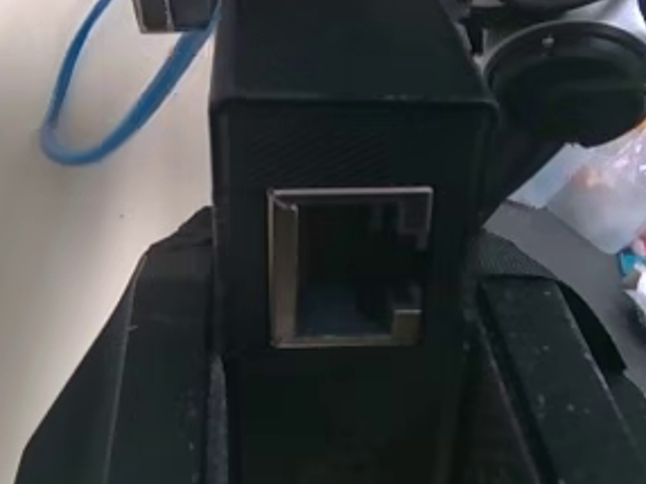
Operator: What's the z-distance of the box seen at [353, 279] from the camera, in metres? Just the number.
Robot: 0.072
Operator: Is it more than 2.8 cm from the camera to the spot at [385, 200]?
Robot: yep
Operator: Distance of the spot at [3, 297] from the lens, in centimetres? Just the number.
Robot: 26.2
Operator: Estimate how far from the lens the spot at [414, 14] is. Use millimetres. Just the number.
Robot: 81
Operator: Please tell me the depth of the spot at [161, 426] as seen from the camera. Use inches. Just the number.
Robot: 2.6
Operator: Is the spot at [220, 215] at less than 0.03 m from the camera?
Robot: nope
